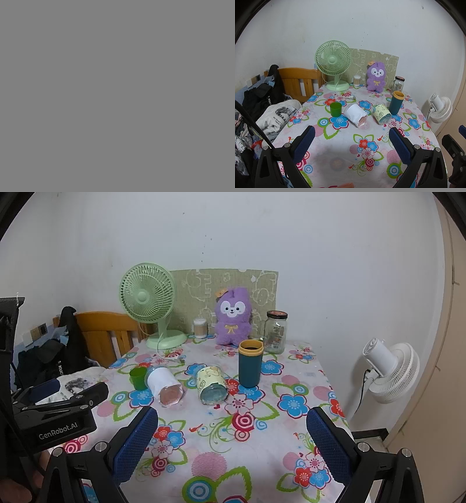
- Tell me by how much the tabletop @ x=343, y=156 is farther from the camera than the spot at pixel x=309, y=135.
A. 216 mm
B. 137 mm
C. 340 mm
- B. 137 mm
- I'd like the distance from the camera to the yellow cup @ x=381, y=115.
A. 233 mm
B. 329 mm
C. 465 mm
D. 165 mm
- B. 329 mm
- Depth estimate for the small green cup @ x=335, y=109, please.
A. 195 mm
B. 1146 mm
C. 635 mm
D. 352 mm
- D. 352 mm
- Find the depth of the white cup @ x=356, y=115.
A. 316 mm
B. 151 mm
C. 663 mm
D. 1389 mm
- A. 316 mm
- I'm wondering how far the yellow cup @ x=381, y=115 is from the spot at pixel x=369, y=141.
A. 214 mm
B. 410 mm
C. 111 mm
D. 58 mm
- C. 111 mm
- Next, the distance between the tabletop @ x=343, y=156 and the white cup @ x=356, y=115.
A. 150 mm
B. 260 mm
- A. 150 mm
